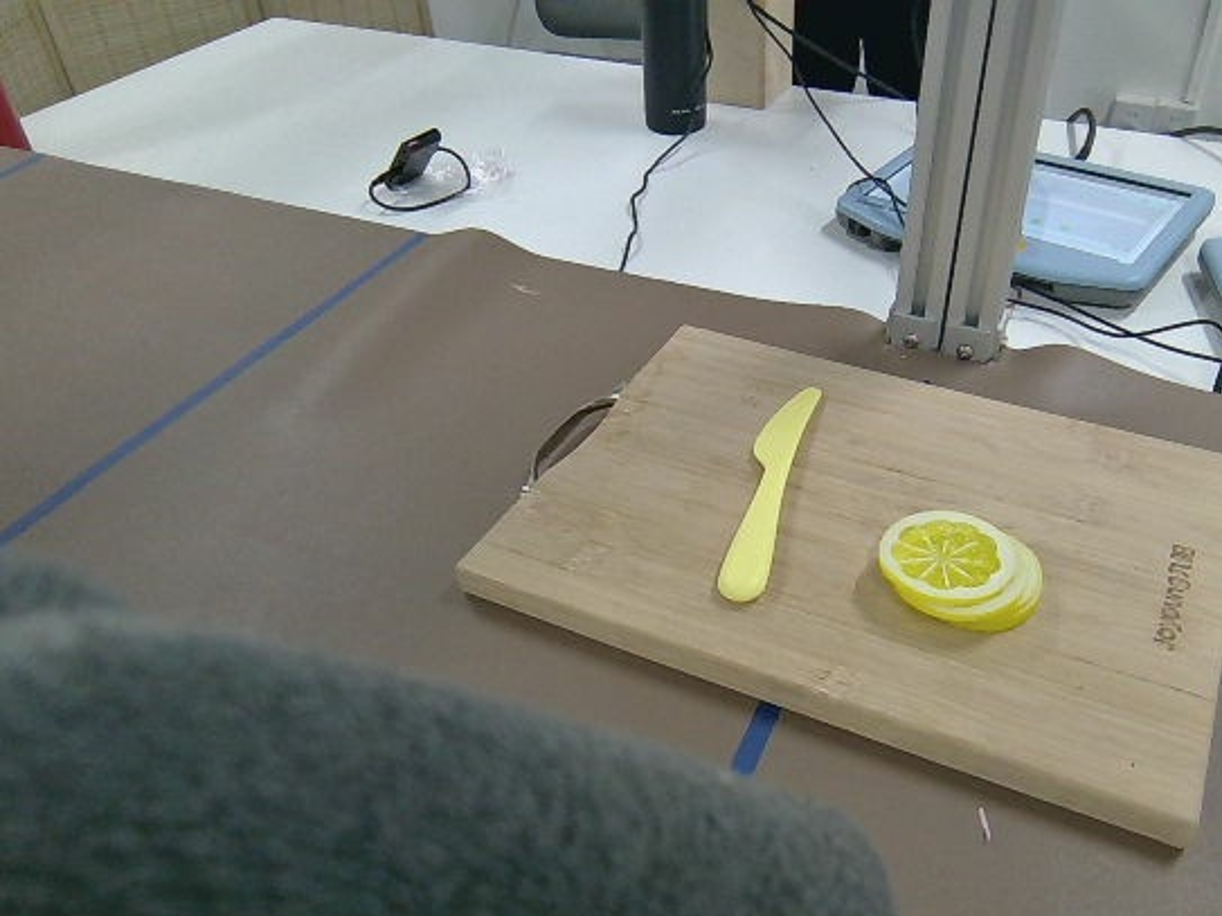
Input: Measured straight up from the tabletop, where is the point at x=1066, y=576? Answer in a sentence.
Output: The point at x=1066, y=576 is 15 millimetres above the tabletop.
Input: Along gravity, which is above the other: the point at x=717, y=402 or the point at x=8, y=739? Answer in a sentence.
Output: The one that's higher is the point at x=8, y=739.
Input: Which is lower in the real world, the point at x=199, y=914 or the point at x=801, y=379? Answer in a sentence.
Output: The one that's lower is the point at x=801, y=379.
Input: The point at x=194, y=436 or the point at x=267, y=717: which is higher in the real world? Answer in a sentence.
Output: Of the point at x=194, y=436 and the point at x=267, y=717, the point at x=267, y=717 is higher.
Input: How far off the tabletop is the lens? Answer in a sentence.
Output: The lens's height over the tabletop is 347 millimetres.
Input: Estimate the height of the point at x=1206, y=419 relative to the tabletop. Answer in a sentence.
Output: Measured up from the tabletop, the point at x=1206, y=419 is at 0 millimetres.
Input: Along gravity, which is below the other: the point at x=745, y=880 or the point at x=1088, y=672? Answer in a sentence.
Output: The one that's lower is the point at x=1088, y=672.
